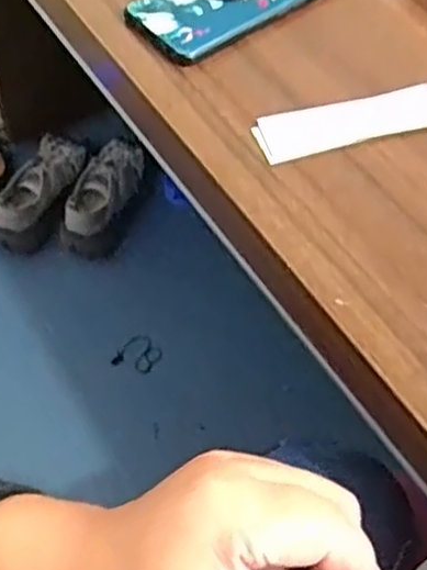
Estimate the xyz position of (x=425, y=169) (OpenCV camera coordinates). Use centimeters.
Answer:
(12.9, -7.0, 46.1)

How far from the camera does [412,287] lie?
415 millimetres

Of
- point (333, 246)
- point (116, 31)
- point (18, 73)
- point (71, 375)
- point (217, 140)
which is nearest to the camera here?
point (333, 246)

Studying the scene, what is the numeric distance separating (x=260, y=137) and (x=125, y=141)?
96.1cm

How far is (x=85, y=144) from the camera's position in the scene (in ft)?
4.54

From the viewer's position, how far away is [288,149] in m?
0.46

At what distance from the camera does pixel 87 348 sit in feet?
4.11

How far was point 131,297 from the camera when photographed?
127.2 centimetres

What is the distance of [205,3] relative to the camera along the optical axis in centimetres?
52.8

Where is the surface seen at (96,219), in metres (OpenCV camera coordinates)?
(-0.207, -0.116, 1.300)

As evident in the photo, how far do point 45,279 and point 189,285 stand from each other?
0.27 meters

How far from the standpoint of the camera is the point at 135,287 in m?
1.28

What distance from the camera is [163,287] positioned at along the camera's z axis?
1.25 meters

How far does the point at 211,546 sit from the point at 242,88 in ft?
1.11

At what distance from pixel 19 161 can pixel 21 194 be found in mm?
86

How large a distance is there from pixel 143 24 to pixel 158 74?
1.54 inches

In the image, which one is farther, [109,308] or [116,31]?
[109,308]

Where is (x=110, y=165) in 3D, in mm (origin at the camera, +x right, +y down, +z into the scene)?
(-190, -219, 1360)

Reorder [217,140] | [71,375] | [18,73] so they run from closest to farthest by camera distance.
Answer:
[217,140] → [71,375] → [18,73]

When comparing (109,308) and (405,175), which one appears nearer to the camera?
(405,175)

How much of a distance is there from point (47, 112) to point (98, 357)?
49.8 cm

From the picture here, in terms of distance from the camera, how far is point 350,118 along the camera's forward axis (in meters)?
0.48

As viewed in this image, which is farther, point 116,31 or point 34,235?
point 34,235
